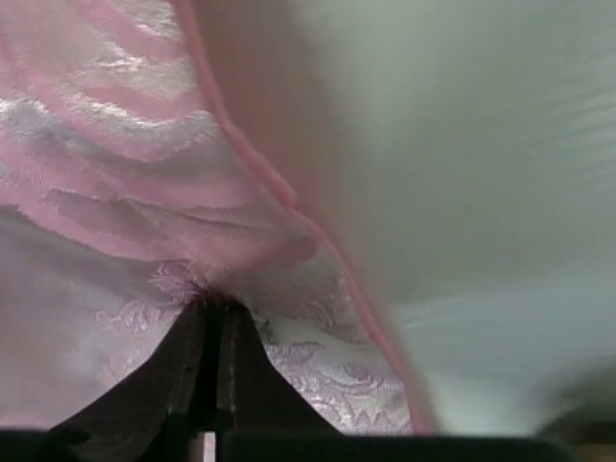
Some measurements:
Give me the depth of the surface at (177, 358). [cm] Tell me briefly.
The camera is separated from the surface at (177, 358) by 10.5 cm.

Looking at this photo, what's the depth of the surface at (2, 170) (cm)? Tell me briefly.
The surface at (2, 170) appears at a camera distance of 13.0 cm.

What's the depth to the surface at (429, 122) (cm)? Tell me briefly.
The surface at (429, 122) has a depth from the camera of 10.7 cm.

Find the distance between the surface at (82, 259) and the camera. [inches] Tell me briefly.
From where the picture was taken, the surface at (82, 259) is about 5.6 in away.

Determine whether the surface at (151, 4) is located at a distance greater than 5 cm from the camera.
Yes.

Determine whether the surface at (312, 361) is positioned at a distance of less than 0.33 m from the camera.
Yes.

